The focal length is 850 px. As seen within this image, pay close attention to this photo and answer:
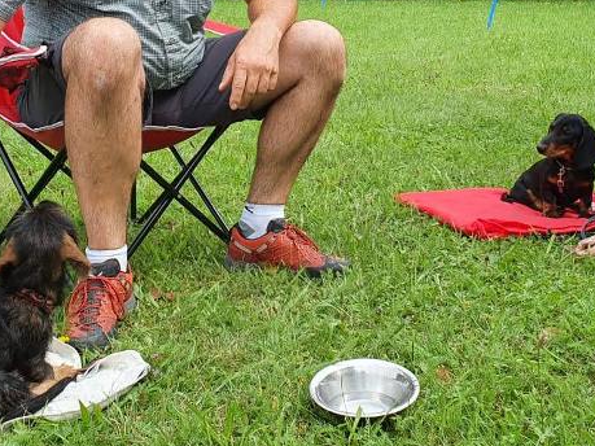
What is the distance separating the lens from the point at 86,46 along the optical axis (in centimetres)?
242

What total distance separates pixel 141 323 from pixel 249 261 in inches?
21.7

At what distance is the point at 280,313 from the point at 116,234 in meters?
0.56

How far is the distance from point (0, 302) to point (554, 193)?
240 cm

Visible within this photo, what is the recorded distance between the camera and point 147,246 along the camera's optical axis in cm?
321

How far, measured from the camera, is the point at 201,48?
9.66ft

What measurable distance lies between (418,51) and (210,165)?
19.1 ft

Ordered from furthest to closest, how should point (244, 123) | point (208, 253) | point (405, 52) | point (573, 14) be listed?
point (573, 14) → point (405, 52) → point (244, 123) → point (208, 253)

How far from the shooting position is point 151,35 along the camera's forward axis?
9.03 feet

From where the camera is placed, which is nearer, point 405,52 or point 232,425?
point 232,425

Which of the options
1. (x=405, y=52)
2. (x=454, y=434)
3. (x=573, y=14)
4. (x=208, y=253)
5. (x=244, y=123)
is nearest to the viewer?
(x=454, y=434)

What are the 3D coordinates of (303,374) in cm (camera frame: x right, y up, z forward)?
(2, -40, 226)

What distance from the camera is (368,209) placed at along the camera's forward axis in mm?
3756

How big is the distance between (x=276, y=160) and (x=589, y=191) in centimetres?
148

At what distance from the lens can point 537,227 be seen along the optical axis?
11.1 ft

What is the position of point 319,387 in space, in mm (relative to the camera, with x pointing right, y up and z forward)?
(55, -411, 2122)

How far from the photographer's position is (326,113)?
9.76ft

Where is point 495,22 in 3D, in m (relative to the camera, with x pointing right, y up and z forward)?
(3.27, 3.29, 14.27)

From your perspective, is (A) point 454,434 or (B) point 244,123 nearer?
(A) point 454,434

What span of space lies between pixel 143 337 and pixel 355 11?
16.6 m

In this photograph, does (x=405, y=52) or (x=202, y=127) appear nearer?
(x=202, y=127)

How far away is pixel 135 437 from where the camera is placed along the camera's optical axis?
1.94m

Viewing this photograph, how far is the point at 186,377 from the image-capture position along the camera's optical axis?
2.23 m
